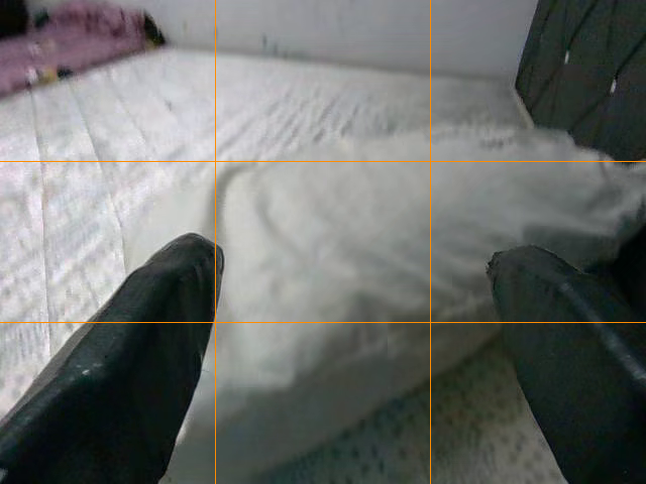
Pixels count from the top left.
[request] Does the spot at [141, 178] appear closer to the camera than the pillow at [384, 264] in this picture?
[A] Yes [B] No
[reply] B
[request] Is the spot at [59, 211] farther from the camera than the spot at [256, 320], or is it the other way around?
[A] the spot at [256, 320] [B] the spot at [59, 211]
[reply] B
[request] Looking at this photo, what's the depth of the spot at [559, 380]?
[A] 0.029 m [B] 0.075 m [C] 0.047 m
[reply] B
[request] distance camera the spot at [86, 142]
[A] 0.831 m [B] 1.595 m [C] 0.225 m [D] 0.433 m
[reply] A
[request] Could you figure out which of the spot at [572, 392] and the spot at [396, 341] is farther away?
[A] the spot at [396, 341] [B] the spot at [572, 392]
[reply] A
